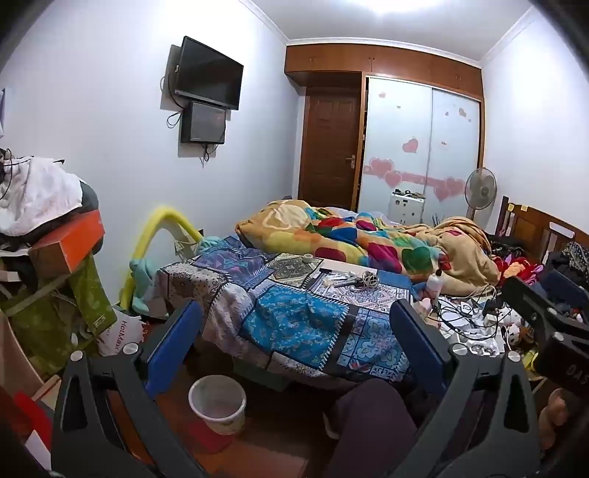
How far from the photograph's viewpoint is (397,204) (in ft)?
6.787

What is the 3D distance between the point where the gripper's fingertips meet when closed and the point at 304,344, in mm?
489

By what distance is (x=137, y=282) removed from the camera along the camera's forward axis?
0.963m

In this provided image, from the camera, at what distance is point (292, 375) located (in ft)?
1.744

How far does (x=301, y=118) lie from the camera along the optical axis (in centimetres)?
301.0

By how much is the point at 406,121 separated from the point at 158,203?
252.8 centimetres

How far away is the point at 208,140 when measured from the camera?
1388mm

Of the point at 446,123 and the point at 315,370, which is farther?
the point at 446,123

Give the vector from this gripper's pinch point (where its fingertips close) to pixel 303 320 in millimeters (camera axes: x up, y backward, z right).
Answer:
(-194, -465, 24)

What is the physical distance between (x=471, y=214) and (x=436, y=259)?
1.546 meters

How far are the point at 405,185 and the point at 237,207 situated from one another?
1.832m

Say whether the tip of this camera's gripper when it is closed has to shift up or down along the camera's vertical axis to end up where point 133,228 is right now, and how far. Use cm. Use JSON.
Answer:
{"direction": "up", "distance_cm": 8.3}

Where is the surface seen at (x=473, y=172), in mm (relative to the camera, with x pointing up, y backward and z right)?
(603, -1548, 1666)

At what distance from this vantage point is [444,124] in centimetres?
192.9

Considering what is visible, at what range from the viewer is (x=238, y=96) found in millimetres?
1537

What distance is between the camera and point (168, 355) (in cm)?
7.8

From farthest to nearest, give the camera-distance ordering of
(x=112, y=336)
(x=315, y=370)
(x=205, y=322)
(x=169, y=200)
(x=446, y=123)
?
(x=446, y=123) → (x=169, y=200) → (x=112, y=336) → (x=205, y=322) → (x=315, y=370)

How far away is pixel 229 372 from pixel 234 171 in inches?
64.21

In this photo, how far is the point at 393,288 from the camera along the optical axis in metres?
0.705

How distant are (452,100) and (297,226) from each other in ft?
8.179

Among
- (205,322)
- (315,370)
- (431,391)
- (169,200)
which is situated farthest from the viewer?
(169,200)

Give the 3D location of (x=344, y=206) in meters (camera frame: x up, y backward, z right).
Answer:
(0.443, -3.164, 0.702)

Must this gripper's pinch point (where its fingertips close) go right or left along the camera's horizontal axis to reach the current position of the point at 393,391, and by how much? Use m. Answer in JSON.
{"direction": "right", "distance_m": 0.198}

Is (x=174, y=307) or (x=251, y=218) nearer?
(x=174, y=307)

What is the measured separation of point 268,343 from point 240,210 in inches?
69.58

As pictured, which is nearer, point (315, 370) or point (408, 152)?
point (315, 370)

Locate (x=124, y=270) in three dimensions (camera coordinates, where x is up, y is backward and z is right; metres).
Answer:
(-0.186, -1.005, -0.968)
